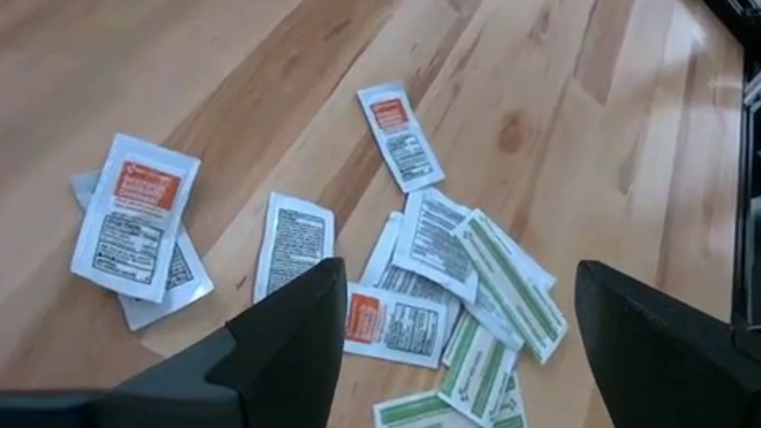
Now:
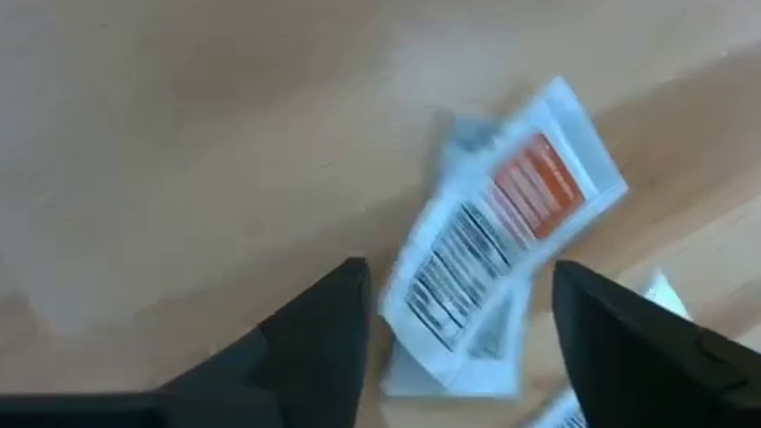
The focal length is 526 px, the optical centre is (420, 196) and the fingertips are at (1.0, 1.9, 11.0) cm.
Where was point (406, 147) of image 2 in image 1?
[57, 207]
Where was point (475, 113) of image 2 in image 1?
[87, 173]
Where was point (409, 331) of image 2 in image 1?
[109, 281]
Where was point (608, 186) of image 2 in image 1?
[190, 166]
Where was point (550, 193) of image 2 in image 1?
[154, 184]
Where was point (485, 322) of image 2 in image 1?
[167, 264]
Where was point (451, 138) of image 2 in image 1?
[80, 190]
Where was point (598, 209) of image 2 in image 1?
[191, 178]
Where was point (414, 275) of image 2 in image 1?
[94, 255]
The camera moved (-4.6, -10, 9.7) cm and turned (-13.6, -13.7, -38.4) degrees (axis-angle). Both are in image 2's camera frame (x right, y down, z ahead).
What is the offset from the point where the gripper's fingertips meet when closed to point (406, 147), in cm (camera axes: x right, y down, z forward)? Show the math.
Match in image 1: (57, 207)
Lens distortion: small
Without the rotation = (57, 207) rotated by (13.6, 13.7, 38.4) degrees = (299, -86)
Parallax in y = -86 - 147 = -233 px
Pixels from centre = -86 - 196 = -282 px
Depth = (focal length * move down - pixels from centre * move ahead) / parallax = (526 * (-10) - (-282) * 9.7) / (-233) = (-5260 - (-2735.4)) / (-233) = -2524.6 / (-233) = 10.8 cm
Right of the camera = (x - centre x) * depth / focal length = (406 - 420) * 10.8 / 526 = -0.3 cm
Down from the camera = (y - centre y) * depth / focal length = (147 - 196) * 10.8 / 526 = -1.0 cm
From the fingertips = (right, down, depth) - fingertips = (-0.3, -1.0, 10.8) - (1.0, 1.9, 11.0) = (-1.3, -2.9, -0.2) cm
Between the fingers? no
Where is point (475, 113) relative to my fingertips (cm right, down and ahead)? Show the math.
Match in image 1: (87, 173)
Lens distortion: small
Without the rotation = (87, 173) rotated by (13.6, 13.7, 38.4) degrees = (337, -100)
Parallax in y = -100 - 113 = -213 px
Pixels from centre = -100 - 196 = -296 px
Depth = (focal length * move down - pixels from centre * move ahead) / parallax = (526 * (-10) - (-296) * 9.7) / (-213) = (-5260 - (-2871.2)) / (-213) = -2388.8 / (-213) = 11.2 cm
Right of the camera = (x - centre x) * depth / focal length = (475 - 420) * 11.2 / 526 = 1.2 cm
Down from the camera = (y - centre y) * depth / focal length = (113 - 196) * 11.2 / 526 = -1.8 cm
From the fingertips = (right, down, depth) - fingertips = (1.2, -1.8, 11.2) - (1.0, 1.9, 11.0) = (0.2, -3.7, 0.2) cm
Between the fingers? no
